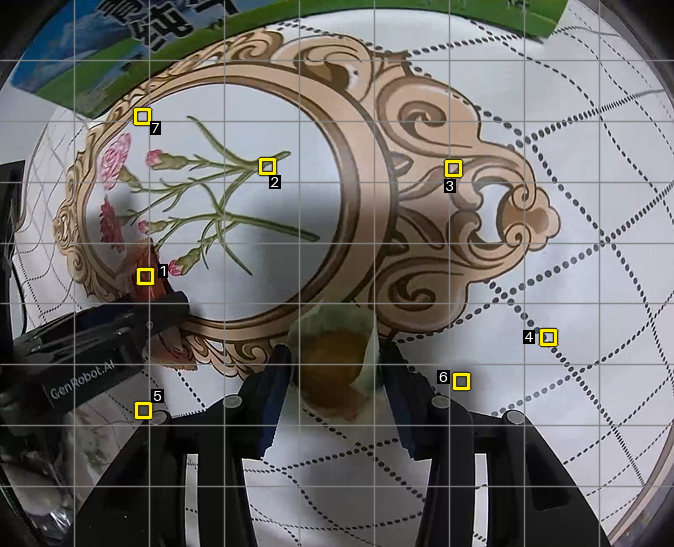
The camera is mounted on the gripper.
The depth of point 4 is 0.080 meters.
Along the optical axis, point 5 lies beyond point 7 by 0.060 meters.
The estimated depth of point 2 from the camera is 0.091 meters.
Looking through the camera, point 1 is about 0.119 meters away.
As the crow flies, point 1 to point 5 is 0.132 meters.
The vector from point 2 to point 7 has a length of 0.105 meters.
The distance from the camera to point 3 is 0.078 meters.
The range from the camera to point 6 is 0.095 meters.
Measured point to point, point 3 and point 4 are 0.078 meters apart.
